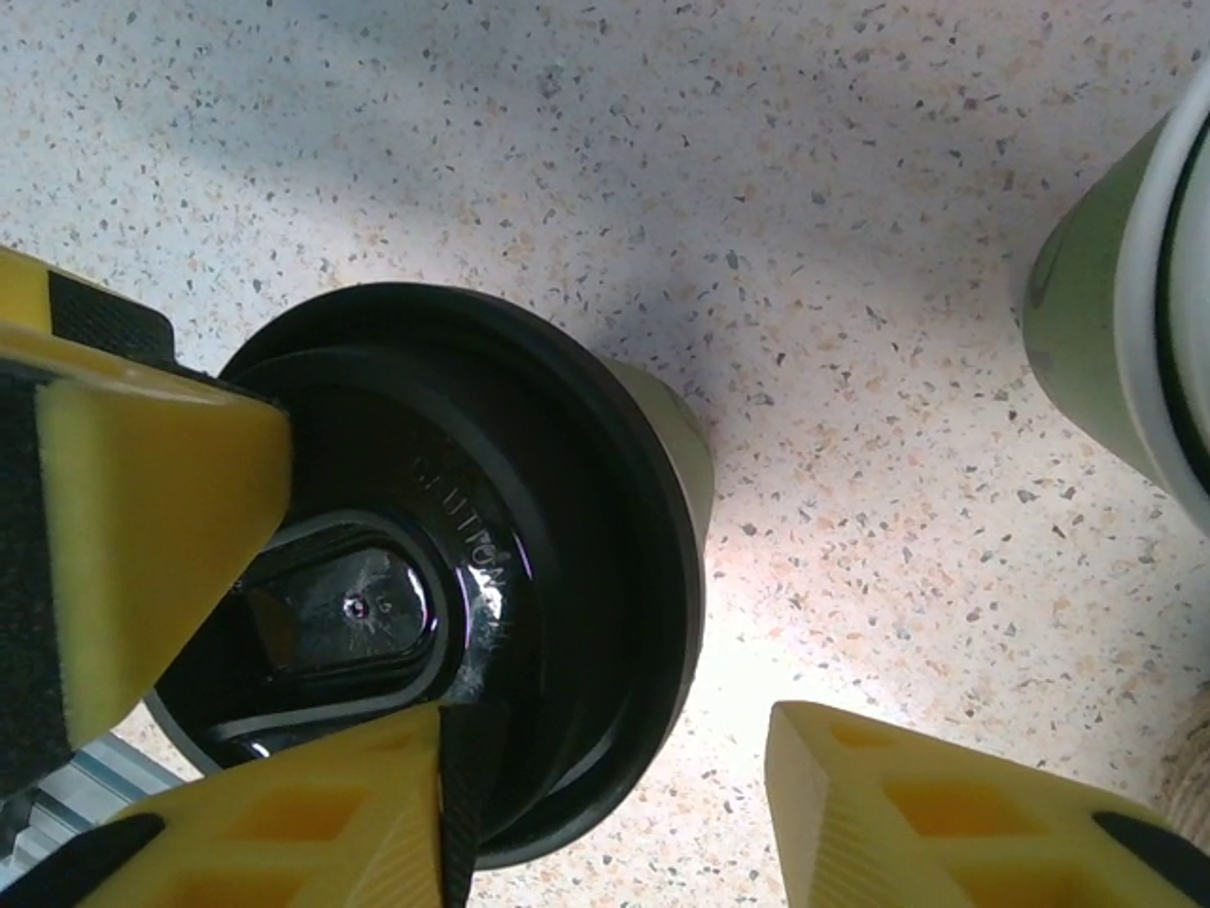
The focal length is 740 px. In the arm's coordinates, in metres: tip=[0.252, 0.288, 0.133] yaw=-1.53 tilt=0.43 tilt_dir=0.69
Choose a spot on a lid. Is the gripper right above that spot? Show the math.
Lid: at (492, 549)
Where the gripper would land: (628, 718)
Gap right in the picture ≈ -0.015 m
Gap up in the picture ≈ 0.025 m
Picture right, in the arm's axes = (cos(yaw), sin(yaw)) = (cos(-1.53), sin(-1.53)) = (0.041, -0.999)
Picture up, in the arm's axes = (-sin(yaw), cos(yaw)) = (0.999, 0.041)
Move = gap right * picture right + gap up * picture up = -0.015 * (0.041, -0.999) + 0.025 * (0.999, 0.041) = (0.024, 0.016) m
Target = tip + move = (0.252, 0.288) + (0.024, 0.016) = (0.276, 0.304) m
Length of the move = sqrt(0.024^2 + 0.016^2) = 0.029 m
Lined up (within 0.02 m)? 0.029 >= 0.02, so no
